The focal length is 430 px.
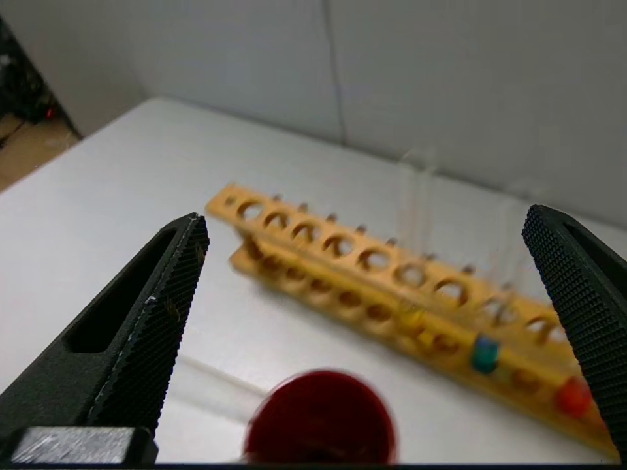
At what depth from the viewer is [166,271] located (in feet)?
0.328

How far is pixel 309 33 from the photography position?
1.507 feet

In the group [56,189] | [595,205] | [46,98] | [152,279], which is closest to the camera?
[152,279]

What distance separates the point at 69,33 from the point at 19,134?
2.057 metres

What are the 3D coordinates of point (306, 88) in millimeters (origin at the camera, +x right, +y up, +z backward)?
(-8, 178, -519)

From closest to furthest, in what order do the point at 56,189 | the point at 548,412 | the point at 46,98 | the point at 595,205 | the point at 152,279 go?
the point at 152,279
the point at 548,412
the point at 595,205
the point at 56,189
the point at 46,98

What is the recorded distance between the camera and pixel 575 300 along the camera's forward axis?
0.096 m

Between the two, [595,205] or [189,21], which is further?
[189,21]

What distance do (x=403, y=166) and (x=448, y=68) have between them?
0.136m

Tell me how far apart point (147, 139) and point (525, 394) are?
0.585m

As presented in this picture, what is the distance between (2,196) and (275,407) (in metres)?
0.551

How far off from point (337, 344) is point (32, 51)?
0.941 m

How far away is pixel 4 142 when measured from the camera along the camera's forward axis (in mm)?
2380

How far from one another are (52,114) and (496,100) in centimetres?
277.6

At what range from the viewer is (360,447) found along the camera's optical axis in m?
0.257

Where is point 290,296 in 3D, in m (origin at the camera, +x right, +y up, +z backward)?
(-0.021, -0.057, -0.392)

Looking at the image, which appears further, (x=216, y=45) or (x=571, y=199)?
(x=216, y=45)

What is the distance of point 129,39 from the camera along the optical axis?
0.666 m

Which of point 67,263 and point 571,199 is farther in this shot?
point 67,263

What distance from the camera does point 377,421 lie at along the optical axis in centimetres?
23.1

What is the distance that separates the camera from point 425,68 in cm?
40.5

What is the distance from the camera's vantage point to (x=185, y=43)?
59.5cm

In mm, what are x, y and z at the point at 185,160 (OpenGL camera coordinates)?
(-174, 101, -587)
